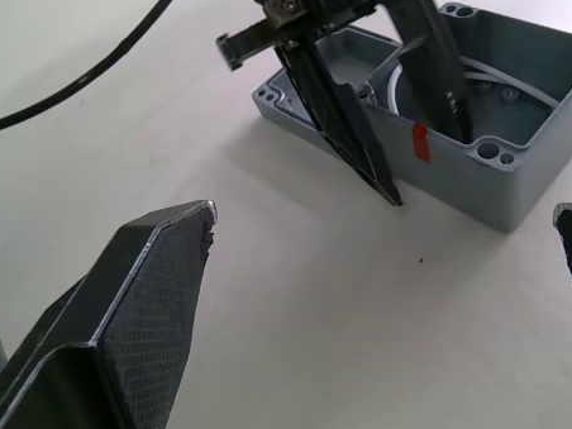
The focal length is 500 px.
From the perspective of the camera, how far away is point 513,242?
0.600 feet

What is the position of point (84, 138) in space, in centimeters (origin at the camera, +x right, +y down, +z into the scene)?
(-12.9, -4.9, 32.6)

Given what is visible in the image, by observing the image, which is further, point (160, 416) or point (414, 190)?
point (414, 190)

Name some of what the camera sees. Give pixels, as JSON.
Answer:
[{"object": "box", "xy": [504, 136]}]

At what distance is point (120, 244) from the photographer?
78mm

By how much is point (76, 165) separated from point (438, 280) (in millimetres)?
232

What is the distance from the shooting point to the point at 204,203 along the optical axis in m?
0.106

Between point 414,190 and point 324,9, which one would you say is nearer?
point 324,9

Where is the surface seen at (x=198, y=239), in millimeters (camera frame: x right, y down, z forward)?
(-17, 5, 99)

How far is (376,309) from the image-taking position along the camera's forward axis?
18.7 centimetres

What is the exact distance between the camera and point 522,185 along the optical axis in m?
0.168

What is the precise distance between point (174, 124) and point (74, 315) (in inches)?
9.85

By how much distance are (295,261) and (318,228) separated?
0.018 metres

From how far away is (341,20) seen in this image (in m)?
0.171

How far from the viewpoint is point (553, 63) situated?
195mm

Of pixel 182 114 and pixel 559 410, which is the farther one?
pixel 182 114

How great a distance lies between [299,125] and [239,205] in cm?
5.1

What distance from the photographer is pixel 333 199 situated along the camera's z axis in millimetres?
225
